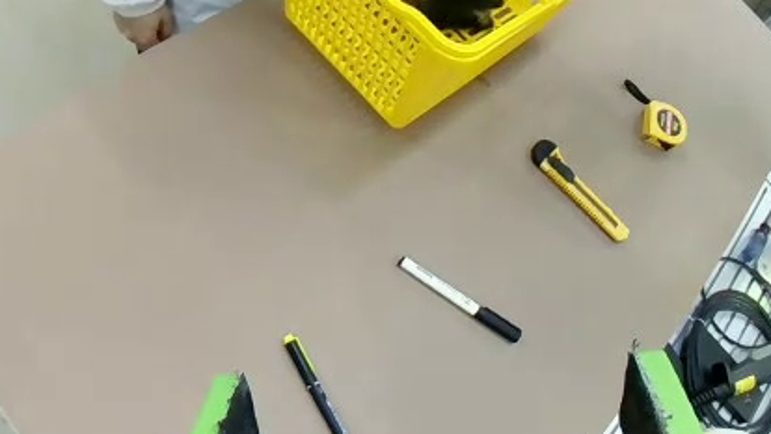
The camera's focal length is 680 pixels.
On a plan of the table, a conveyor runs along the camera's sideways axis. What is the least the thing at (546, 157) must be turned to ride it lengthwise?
44 deg
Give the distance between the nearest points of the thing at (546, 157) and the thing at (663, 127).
0.128 m
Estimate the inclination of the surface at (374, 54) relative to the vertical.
8 deg
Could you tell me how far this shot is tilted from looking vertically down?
29 deg
